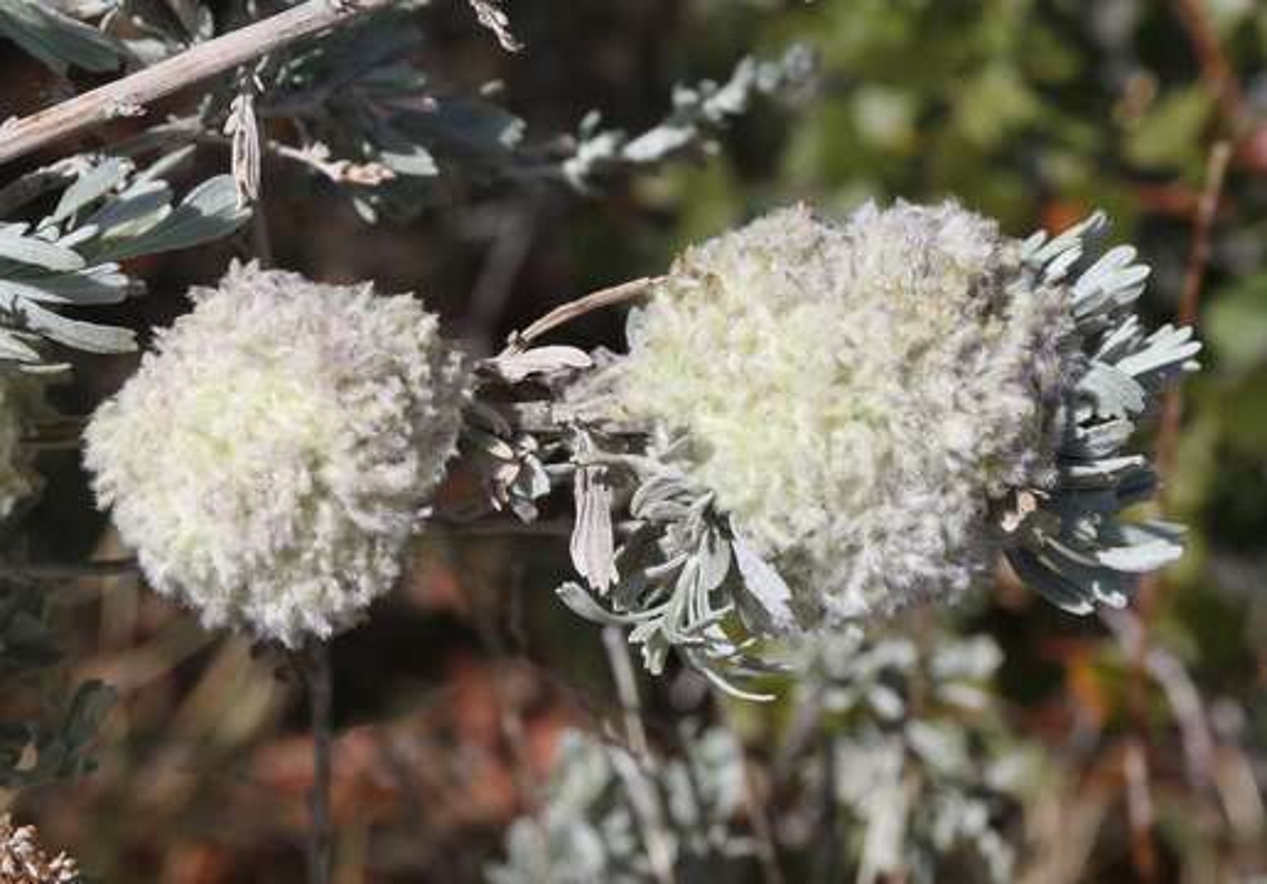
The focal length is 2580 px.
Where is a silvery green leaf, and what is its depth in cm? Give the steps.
Pixel: (190, 222)
Opposite edges: (101, 259), (236, 197)
Size in pixels = sqrt((236 - 101)^2 + (259 - 197)^2) = 149 px
Physical size ≈ 1.3 cm
Depth = focal length * physical size / size in pixels = 2580 * 1.3 / 149 = 22.5 cm
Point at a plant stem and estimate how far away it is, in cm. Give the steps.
Pixel: (580, 310)
Opposite edges: (507, 347), (661, 278)
Size in pixels = sqrt((661 - 507)^2 + (347 - 278)^2) = 169 px
Physical size ≈ 1.4 cm
Depth = focal length * physical size / size in pixels = 2580 * 1.4 / 169 = 21.4 cm
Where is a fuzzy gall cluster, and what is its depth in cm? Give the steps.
Pixel: (907, 403)
Opposite edges: (617, 359), (1143, 457)
Size in pixels = sqrt((1143 - 617)^2 + (457 - 359)^2) = 535 px
Physical size ≈ 4.2 cm
Depth = focal length * physical size / size in pixels = 2580 * 4.2 / 535 = 20.3 cm
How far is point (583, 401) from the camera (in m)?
0.212
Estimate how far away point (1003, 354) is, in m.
0.199
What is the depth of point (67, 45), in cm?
21.9
